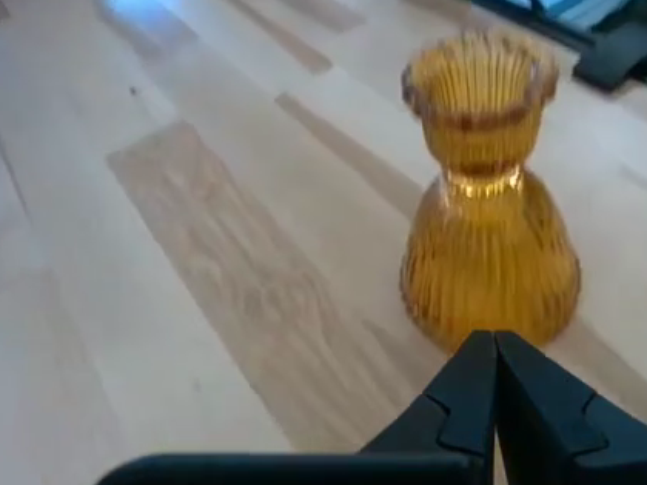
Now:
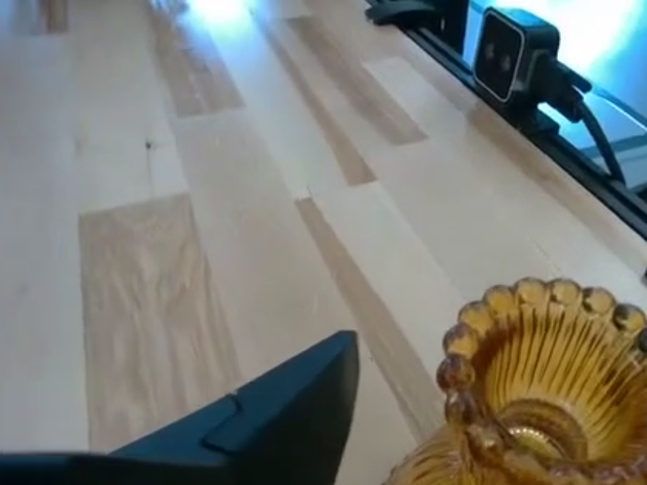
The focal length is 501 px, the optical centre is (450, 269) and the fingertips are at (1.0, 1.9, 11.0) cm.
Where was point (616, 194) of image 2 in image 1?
[543, 21]
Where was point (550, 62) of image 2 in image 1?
out of view
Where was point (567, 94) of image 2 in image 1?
out of view
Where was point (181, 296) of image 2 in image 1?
[212, 190]
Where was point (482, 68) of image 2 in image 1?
out of view
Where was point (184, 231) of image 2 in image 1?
[193, 145]
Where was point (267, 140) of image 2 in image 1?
[230, 59]
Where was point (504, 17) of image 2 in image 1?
out of view
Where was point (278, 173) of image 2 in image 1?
[250, 82]
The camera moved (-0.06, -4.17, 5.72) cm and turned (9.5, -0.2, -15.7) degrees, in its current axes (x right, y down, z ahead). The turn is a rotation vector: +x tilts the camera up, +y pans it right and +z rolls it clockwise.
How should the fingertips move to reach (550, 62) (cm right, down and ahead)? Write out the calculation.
In image 1: out of view, so can't triangulate
Depth ≈ 28.8 cm
Right of the camera = (x − centre x) × depth ÷ focal length = (550 − 450) × 28.8 ÷ 501 = 5.7 cm
Down from the camera = (y − centre y) × depth ÷ focal length = (62 − 269) × 28.8 ÷ 501 = -11.9 cm
From the fingertips = (right, down, depth) − fingertips = (5.7, -11.9, 28.8) − (1.0, 1.9, 11.0) = (4.7, -13.8, 17.8) cm
Between the fingers? no
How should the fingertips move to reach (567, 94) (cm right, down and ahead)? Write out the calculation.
In image 1: out of view, so can't triangulate
Depth ≈ 29.0 cm
Right of the camera = (x − centre x) × depth ÷ focal length = (567 − 450) × 29.0 ÷ 501 = 6.8 cm
Down from the camera = (y − centre y) × depth ÷ focal length = (94 − 269) × 29.0 ÷ 501 = -10.1 cm
From the fingertips = (right, down, depth) − fingertips = (6.8, -10.1, 29.0) − (1.0, 1.9, 11.0) = (5.8, -12.0, 18.0) cm
Between the fingers? no
